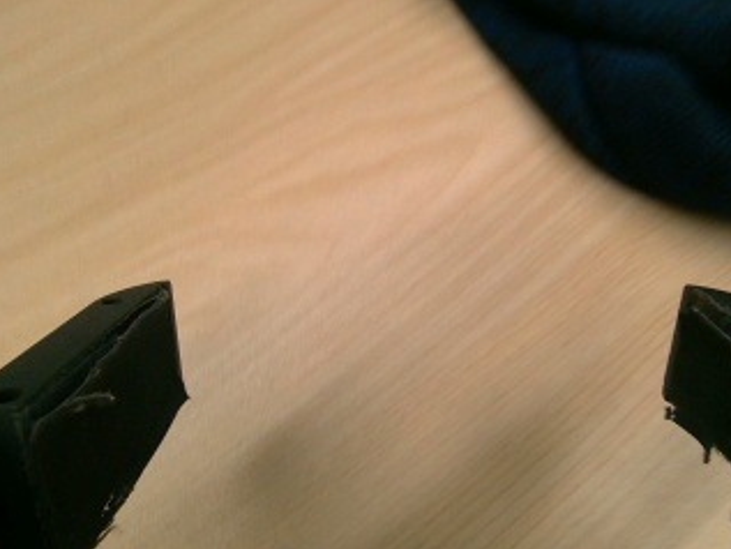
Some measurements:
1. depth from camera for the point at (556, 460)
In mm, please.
116 mm
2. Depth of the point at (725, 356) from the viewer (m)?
0.073 m
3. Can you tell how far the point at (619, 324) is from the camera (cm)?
13.1 cm
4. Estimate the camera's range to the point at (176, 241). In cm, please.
14.7 cm
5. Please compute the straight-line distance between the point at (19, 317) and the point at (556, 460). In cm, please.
14.5 cm
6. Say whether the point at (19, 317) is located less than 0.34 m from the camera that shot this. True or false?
True
